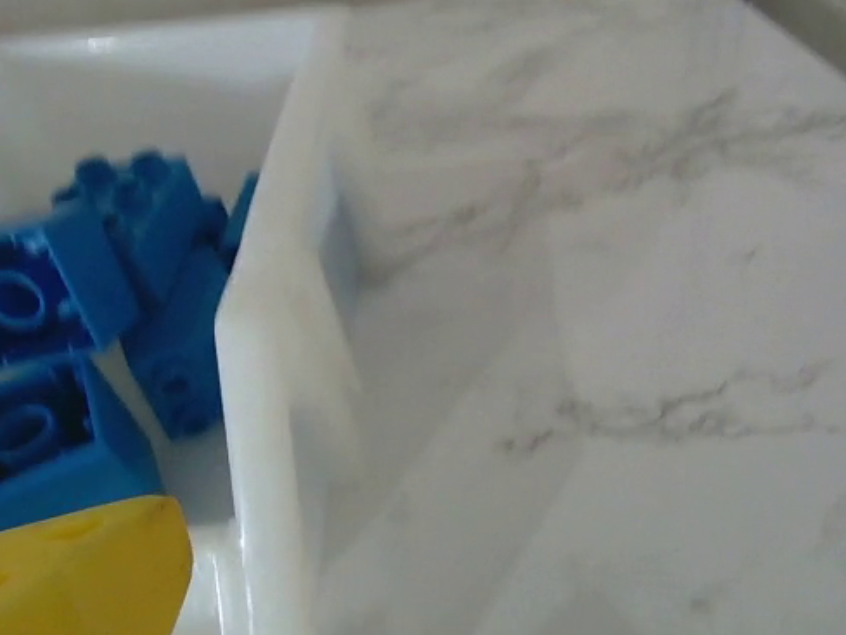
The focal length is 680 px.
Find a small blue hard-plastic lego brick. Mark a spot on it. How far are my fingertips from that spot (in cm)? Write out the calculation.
Where the fingertips would meet: at (523, 538), depth: about 9.3 cm
Small blue hard-plastic lego brick: at (47, 288), depth: about 15.6 cm
Forward = object depth - fingertip depth = 15.6 - 9.3 = 6.3 cm
Right of the fingertips: about -11.0 cm
Down from the fingertips: about -3.3 cm
Distance = sqrt(forward^2 + right^2 + down^2) = sqrt(6.3^2 + (-11.0)^2 + (-3.3)^2) = 13.1 cm
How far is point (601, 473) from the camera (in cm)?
17.8
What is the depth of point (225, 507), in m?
0.176
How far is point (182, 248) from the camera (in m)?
0.194
